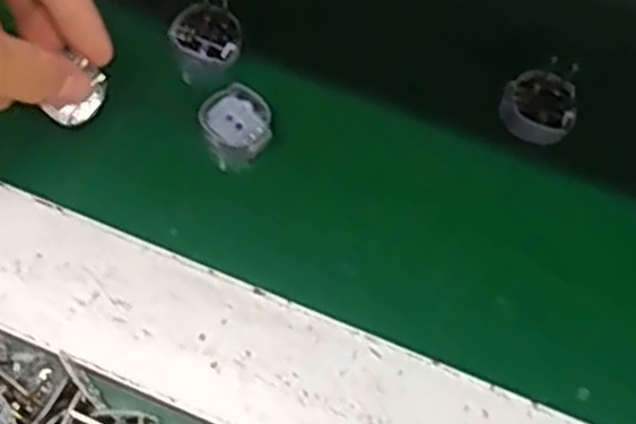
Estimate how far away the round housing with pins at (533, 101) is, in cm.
34.9
